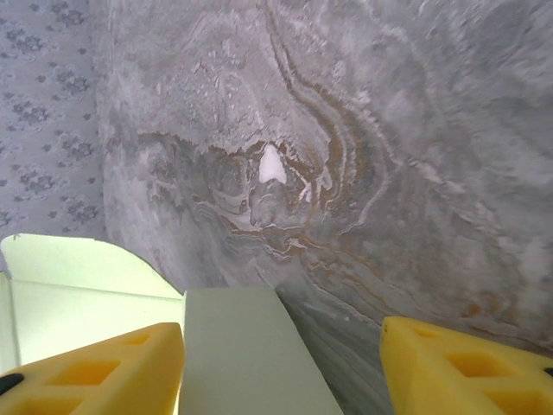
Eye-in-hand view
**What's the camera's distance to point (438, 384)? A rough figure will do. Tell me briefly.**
In this image, the depth of point (438, 384) is roughly 6 cm.

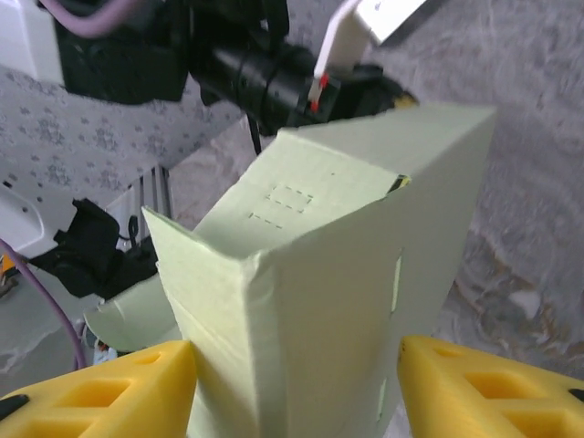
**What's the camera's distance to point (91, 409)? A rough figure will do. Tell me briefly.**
In this image, the depth of point (91, 409) is roughly 6 cm.

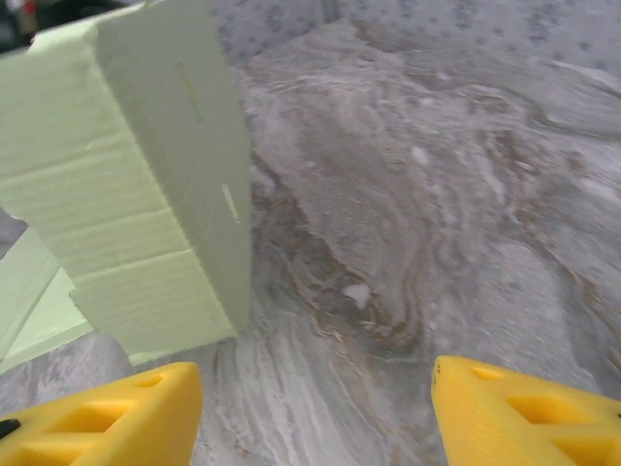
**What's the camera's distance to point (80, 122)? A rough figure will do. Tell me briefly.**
In this image, the depth of point (80, 122) is roughly 9 cm.

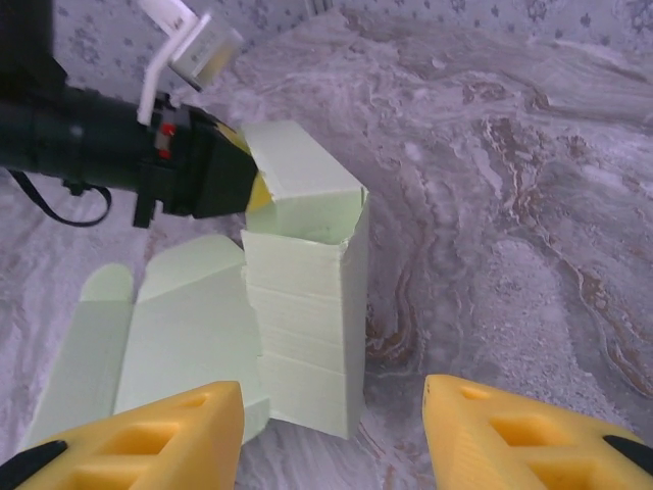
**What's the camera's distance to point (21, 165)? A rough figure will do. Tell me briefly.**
In this image, the depth of point (21, 165) is roughly 22 cm.

